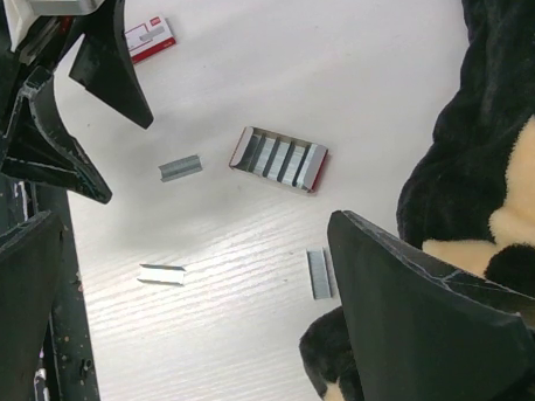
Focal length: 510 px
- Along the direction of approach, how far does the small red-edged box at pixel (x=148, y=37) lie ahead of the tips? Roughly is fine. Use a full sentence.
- Ignoring sideways offset, the small red-edged box is ahead of the fingertips along the tool axis by 33 centimetres.
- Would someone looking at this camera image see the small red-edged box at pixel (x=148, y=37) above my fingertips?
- Yes.
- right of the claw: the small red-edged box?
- No
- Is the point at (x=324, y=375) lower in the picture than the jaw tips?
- Yes.
